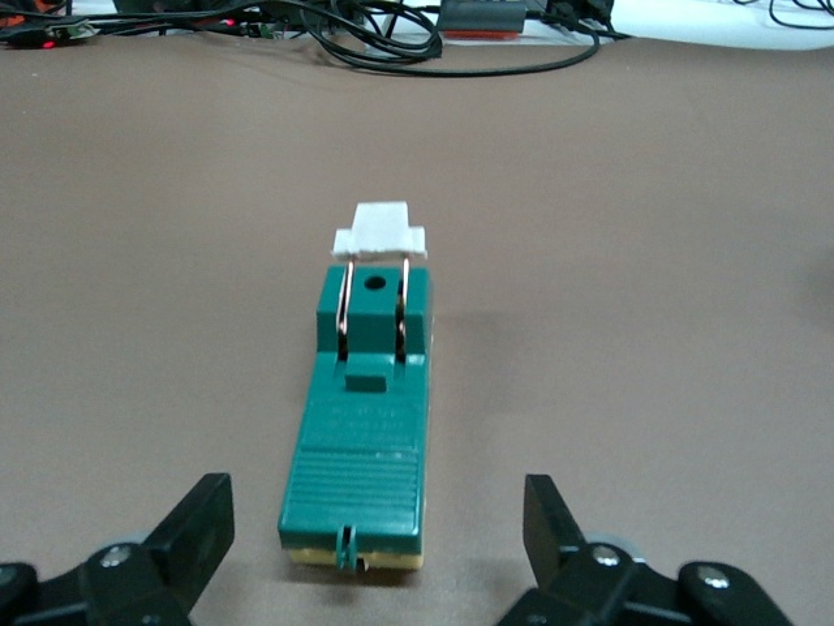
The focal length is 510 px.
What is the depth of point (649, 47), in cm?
51.3
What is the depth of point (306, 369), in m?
0.229
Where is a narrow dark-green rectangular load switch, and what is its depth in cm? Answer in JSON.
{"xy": [355, 496], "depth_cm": 15.6}
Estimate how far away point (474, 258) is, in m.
0.282
